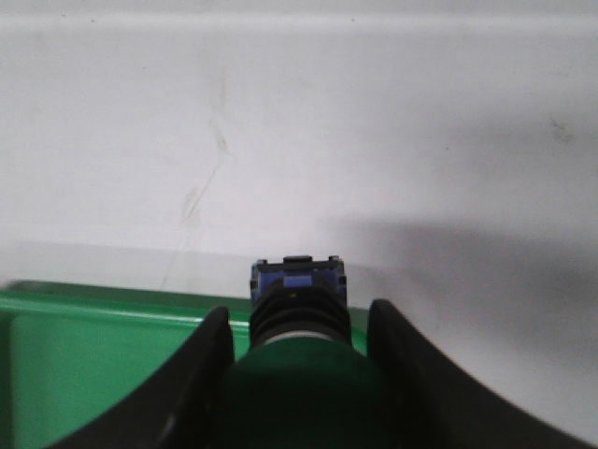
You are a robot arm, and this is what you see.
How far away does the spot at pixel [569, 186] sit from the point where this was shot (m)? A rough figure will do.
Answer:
Approx. 0.23 metres.
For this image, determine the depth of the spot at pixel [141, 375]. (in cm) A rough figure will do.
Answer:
Approx. 28 centimetres.
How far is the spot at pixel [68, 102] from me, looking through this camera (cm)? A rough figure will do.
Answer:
Approx. 27 centimetres.
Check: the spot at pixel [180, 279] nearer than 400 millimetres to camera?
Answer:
Yes.
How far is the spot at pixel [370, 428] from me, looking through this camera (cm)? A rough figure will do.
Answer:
Approx. 8 centimetres.
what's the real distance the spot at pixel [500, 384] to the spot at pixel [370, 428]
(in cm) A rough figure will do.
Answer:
Approx. 20 centimetres.
